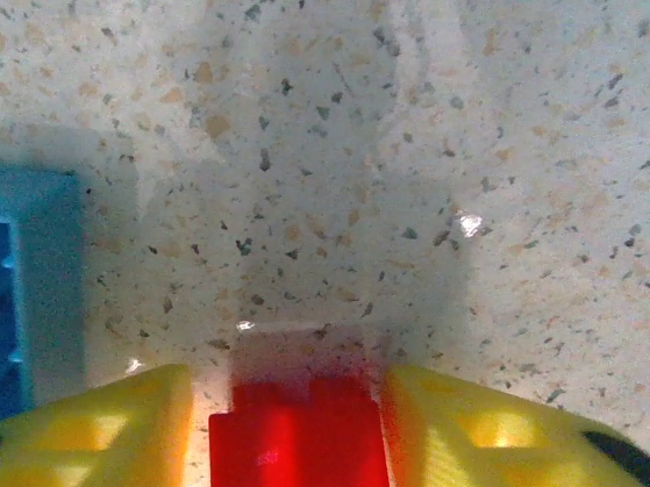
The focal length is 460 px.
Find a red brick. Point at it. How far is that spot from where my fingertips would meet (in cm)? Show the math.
Where the fingertips would meet: at (286, 386), depth ≈ 9.3 cm
Red brick: at (300, 445), depth ≈ 8.4 cm
Forward = object depth - fingertip depth = 8.4 - 9.3 = -0.9 cm
Right of the fingertips ≈ 0.3 cm
Down from the fingertips ≈ 0.8 cm
Straight-line distance = √(forward² + right² + down²) = √((-0.9)² + 0.3² + 0.8²) = 1.2 cm
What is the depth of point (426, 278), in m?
0.09
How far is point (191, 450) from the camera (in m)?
0.10
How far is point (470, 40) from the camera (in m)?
0.07
